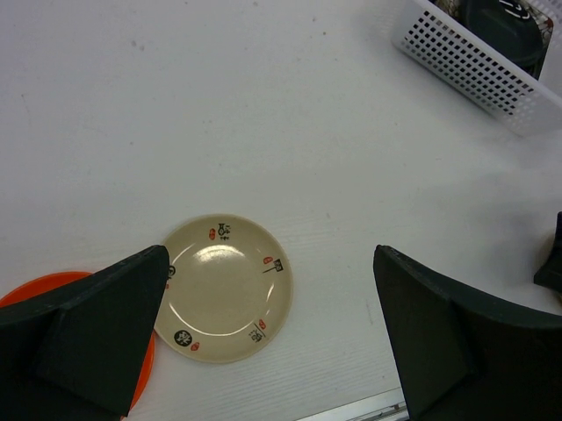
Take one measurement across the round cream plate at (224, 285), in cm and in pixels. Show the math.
Real size ≈ 15.1 cm
Opposite edges: (218, 363), (233, 216)
Apparent size = sqrt((233 - 218)^2 + (363 - 216)^2) = 148 px
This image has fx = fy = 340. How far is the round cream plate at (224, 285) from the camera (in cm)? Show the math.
Distance = focal length * real size / apparent size = 340 * 15.1 / 148 = 34.7 cm
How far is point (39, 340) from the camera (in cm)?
7.2
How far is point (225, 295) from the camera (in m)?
0.361
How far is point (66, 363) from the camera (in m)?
0.081
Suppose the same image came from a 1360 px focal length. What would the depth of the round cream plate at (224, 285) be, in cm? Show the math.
Distance = focal length * real size / apparent size = 1360 * 15.1 / 148 = 138.8 cm
